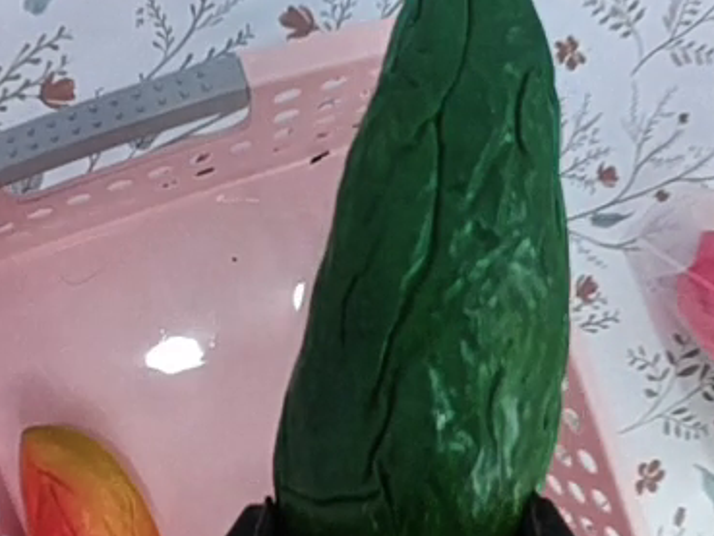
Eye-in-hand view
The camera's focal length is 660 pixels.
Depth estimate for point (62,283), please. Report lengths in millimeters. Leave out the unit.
236
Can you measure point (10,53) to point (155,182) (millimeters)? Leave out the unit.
101
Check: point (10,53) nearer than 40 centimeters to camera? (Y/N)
Y.
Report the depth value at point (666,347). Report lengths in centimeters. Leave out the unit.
27.8
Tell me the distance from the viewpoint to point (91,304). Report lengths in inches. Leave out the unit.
9.4
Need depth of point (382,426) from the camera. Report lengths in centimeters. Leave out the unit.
7.8
